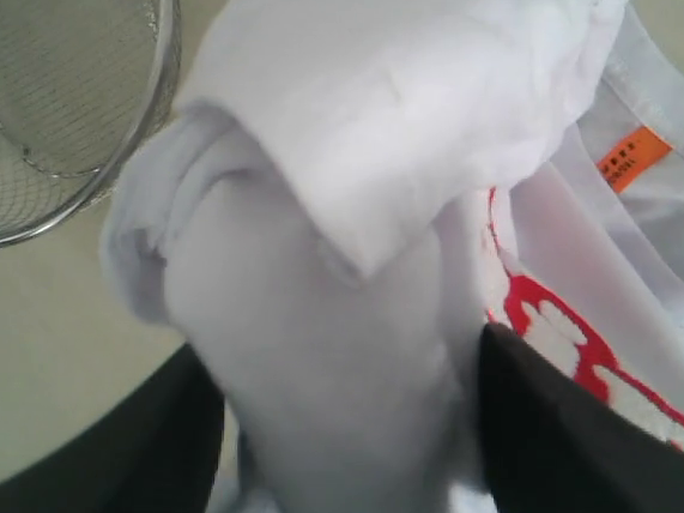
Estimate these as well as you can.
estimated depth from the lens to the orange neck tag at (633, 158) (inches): 9.8
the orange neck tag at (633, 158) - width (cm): 1.6
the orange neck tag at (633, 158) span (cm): 2.7
